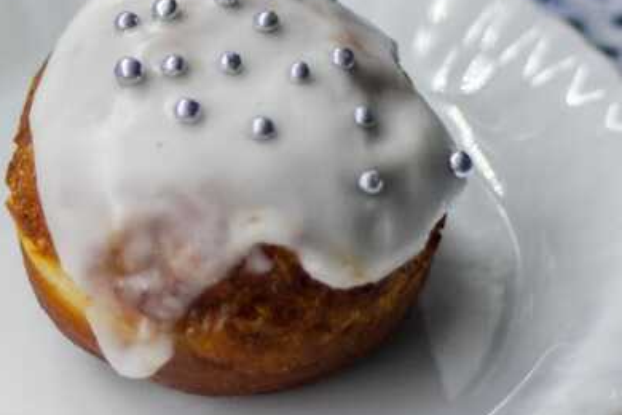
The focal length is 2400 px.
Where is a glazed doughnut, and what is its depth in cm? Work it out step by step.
Location: (227, 181)
Edge pixels: (23, 114), (434, 251)
Size in pixels = sqrt((434 - 23)^2 + (251 - 114)^2) = 433 px
True size ≈ 7.5 cm
Depth = focal length * true size / size in pixels = 2400 * 7.5 / 433 = 41.6 cm
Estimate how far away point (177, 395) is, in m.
0.431
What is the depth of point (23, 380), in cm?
43.6
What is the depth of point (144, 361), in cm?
41.2
